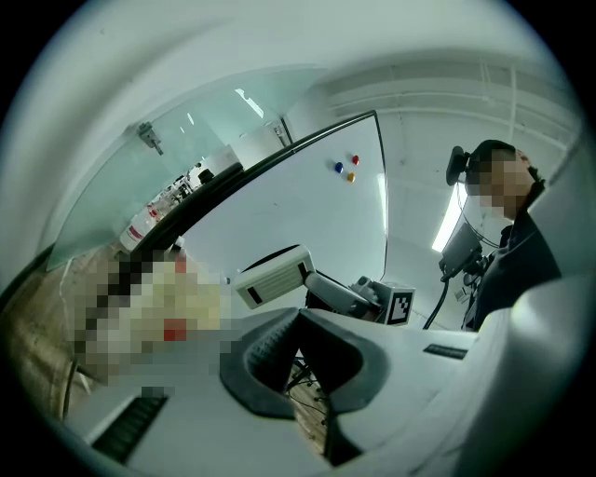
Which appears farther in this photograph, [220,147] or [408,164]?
[408,164]

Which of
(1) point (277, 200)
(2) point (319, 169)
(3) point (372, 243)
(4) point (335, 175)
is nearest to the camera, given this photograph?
(1) point (277, 200)

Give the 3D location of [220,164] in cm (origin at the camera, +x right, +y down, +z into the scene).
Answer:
(-163.4, -154.7, 257.7)

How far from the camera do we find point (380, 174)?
1.728 feet

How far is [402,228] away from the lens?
2.755 metres

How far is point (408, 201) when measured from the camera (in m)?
2.235

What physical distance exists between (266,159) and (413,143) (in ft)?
8.193

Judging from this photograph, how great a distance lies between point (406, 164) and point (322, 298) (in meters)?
2.707

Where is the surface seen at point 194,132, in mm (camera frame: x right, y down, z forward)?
(-692, -703, 687)

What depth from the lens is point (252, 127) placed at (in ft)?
4.124

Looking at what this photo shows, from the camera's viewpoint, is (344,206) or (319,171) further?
(344,206)

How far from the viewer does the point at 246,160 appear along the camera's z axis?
2.961 m

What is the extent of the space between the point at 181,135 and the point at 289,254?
105.6 cm

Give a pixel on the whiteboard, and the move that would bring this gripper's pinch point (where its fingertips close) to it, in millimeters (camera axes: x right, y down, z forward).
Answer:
[308,210], offset (20, -119, 228)

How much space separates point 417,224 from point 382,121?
6.851 ft

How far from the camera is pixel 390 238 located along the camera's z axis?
3.246 meters

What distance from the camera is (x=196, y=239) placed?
0.685ft

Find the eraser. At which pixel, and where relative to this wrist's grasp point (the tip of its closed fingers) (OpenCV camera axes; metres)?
(274, 277), offset (-0.038, -0.001, 0.066)

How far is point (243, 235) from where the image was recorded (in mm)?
257
